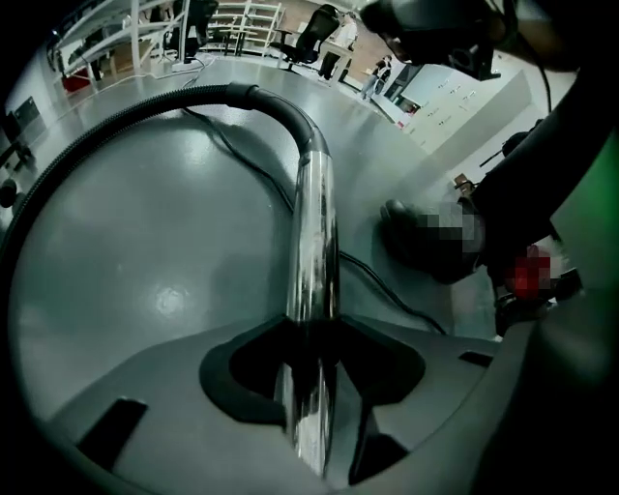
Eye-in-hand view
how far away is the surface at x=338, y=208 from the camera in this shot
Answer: 19.9 cm
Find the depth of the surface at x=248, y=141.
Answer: 18.2 cm
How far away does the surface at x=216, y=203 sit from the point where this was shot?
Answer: 13.2 cm
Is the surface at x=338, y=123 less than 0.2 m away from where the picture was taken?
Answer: nope
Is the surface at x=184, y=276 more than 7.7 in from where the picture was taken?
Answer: nope
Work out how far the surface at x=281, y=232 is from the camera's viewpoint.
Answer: 14.7 cm
